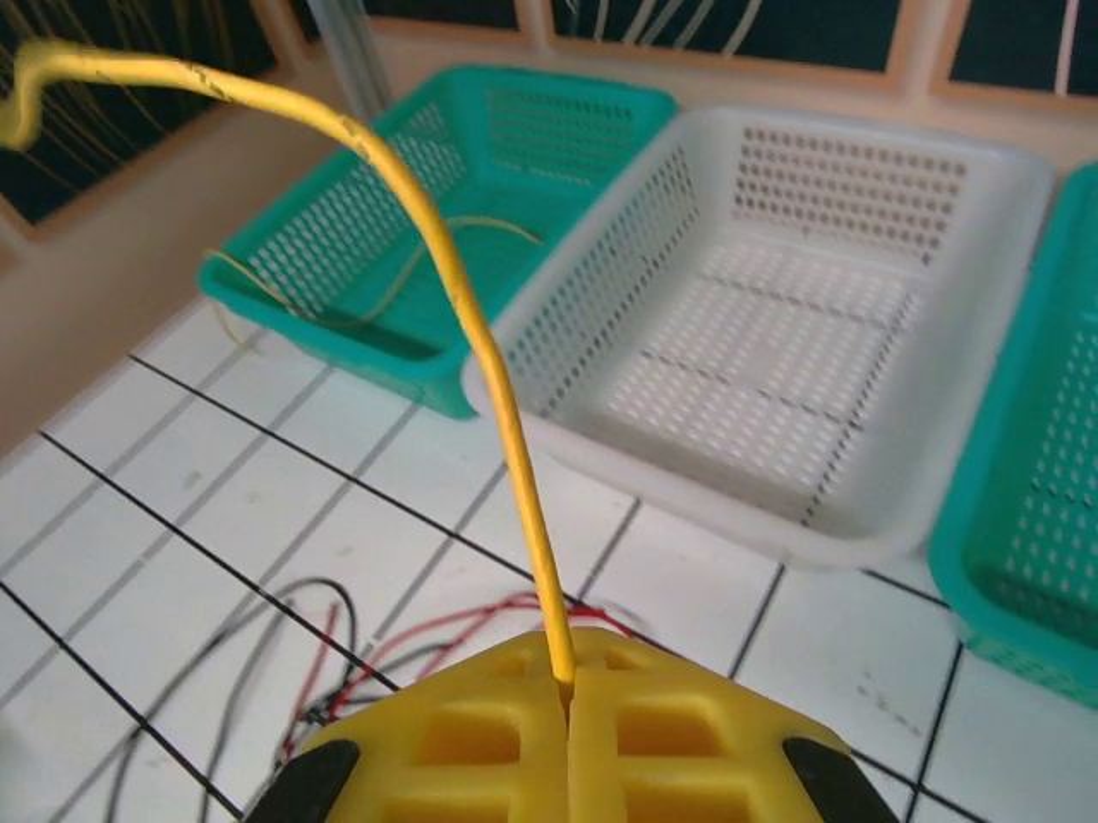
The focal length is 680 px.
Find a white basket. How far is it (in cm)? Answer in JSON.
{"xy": [757, 342], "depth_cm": 51.8}
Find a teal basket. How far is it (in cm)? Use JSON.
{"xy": [517, 146], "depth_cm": 68.3}
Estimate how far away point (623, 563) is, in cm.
43.1
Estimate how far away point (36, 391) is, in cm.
64.3
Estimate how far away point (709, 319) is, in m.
0.540
